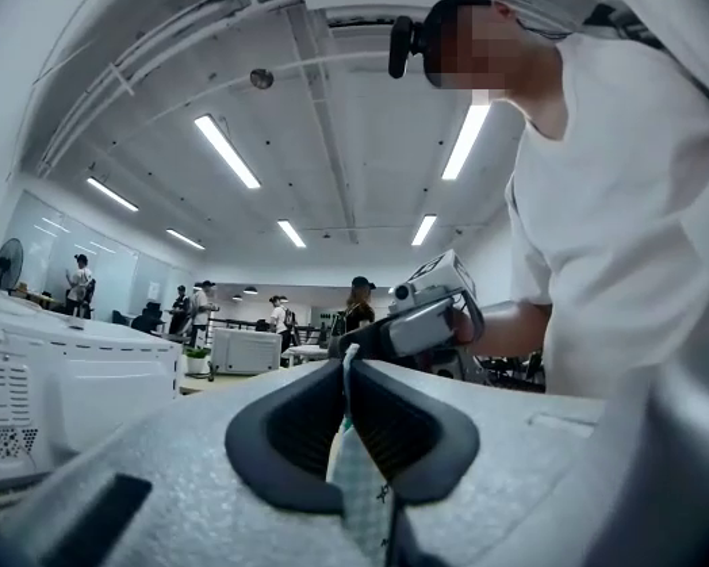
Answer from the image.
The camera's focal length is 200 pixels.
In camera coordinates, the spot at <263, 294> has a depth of 18ft.
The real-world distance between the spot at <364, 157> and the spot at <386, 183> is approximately 2ft.
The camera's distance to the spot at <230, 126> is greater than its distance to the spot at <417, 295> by 6ft.
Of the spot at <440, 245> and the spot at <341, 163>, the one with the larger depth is the spot at <440, 245>.
